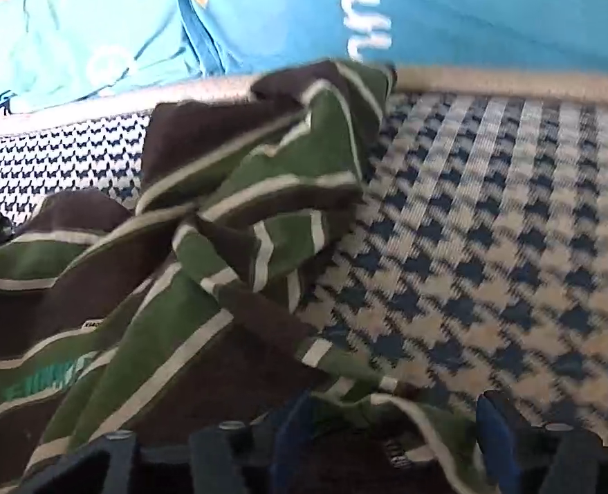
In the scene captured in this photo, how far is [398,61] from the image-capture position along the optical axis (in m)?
0.390

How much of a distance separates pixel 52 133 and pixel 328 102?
0.382 meters

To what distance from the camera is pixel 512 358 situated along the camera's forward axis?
0.611ft

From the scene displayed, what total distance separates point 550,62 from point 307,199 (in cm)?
22.7

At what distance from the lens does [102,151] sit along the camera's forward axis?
435 mm

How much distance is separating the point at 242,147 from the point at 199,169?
27 millimetres

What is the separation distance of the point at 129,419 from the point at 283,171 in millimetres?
142

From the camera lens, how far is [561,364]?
0.177 meters

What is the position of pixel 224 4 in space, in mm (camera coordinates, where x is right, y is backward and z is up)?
(-79, -429, 219)

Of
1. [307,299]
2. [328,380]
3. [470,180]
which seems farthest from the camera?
[470,180]

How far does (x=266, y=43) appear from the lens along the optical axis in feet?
1.406

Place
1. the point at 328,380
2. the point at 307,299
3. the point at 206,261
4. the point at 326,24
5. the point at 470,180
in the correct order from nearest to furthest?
the point at 328,380, the point at 206,261, the point at 307,299, the point at 470,180, the point at 326,24

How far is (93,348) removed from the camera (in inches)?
9.36

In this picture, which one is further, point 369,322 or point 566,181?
point 566,181

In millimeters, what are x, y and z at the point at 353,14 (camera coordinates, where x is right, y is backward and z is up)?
(34, -388, 189)

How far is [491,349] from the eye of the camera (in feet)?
0.631

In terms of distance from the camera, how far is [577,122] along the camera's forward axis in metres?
0.292

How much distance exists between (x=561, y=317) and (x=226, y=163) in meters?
0.192

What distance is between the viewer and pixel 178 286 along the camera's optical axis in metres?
0.205

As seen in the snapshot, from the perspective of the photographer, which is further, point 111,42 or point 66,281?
point 111,42

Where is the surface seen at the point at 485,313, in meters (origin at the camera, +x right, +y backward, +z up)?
(0.076, -0.205, -0.028)

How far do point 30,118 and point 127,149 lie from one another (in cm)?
26.3

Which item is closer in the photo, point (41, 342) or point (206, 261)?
point (206, 261)
